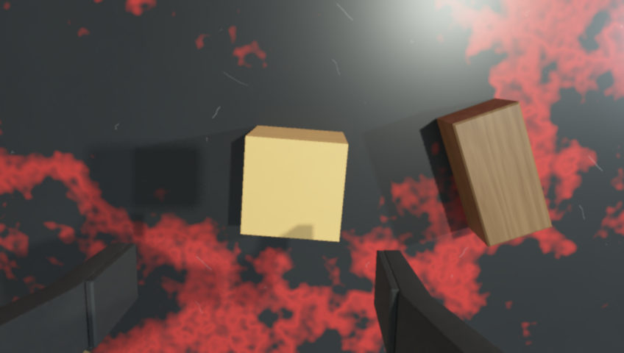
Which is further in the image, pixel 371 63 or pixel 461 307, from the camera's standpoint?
pixel 461 307

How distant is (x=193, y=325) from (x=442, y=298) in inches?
5.52

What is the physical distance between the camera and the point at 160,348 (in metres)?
0.278

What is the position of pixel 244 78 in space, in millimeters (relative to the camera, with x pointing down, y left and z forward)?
(-50, 34, 247)

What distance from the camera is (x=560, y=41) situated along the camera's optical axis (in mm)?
242

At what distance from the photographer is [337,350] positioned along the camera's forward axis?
0.910 ft

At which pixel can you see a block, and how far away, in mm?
[293,183], 213 mm

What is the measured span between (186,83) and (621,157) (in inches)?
8.93

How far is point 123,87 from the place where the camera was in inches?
9.79

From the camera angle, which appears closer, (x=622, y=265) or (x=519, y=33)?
(x=519, y=33)

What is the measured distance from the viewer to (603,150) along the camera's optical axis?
25.3cm

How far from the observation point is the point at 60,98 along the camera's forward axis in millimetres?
250

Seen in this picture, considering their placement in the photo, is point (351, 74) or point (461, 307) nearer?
point (351, 74)

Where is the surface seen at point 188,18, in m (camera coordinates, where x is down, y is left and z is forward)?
(-0.078, 0.061, 0.241)

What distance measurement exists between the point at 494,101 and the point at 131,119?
0.600 feet

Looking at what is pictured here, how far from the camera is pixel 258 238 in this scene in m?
0.264

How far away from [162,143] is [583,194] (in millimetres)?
222

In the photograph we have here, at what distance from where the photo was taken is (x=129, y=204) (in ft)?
0.857
